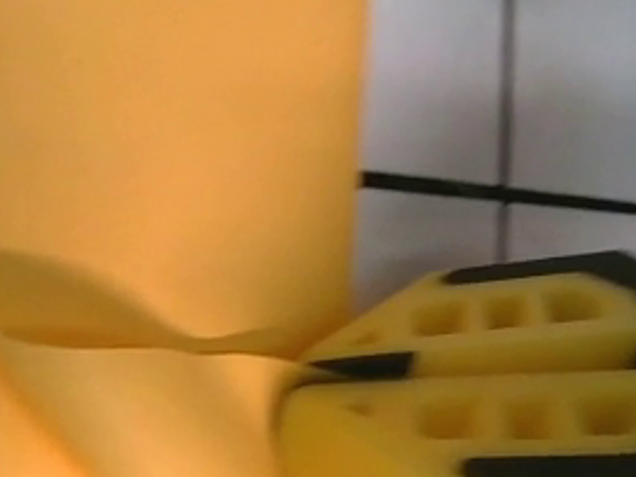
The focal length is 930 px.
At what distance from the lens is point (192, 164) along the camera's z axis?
0.158m

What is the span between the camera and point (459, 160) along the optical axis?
0.713 feet

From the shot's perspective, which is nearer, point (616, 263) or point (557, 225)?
point (616, 263)

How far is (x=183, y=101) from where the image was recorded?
15.6 cm

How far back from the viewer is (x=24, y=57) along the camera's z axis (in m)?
0.133

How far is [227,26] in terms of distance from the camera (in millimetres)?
163

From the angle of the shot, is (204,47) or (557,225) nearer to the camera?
(204,47)

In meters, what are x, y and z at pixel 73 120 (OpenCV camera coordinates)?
(-0.038, -0.018, 0.140)

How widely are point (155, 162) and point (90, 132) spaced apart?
0.014 m

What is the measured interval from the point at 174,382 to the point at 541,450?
0.184 ft

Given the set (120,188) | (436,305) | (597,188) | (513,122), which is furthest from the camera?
(597,188)

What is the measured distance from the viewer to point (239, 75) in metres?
0.165

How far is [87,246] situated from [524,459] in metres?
0.073

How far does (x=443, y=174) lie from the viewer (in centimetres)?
21.3

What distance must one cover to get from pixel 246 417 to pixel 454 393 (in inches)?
1.40

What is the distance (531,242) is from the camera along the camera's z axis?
0.794 feet

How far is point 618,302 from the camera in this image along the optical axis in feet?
0.555

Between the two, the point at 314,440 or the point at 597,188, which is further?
the point at 597,188

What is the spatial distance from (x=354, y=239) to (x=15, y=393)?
80mm

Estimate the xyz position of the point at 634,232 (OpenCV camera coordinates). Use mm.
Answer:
(94, -2, 286)

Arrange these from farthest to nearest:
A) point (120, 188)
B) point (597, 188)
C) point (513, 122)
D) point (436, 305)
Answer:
point (597, 188) → point (513, 122) → point (436, 305) → point (120, 188)

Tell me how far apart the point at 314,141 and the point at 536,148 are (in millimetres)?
84

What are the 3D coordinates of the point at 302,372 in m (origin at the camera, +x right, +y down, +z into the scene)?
(-0.003, 0.024, 0.166)
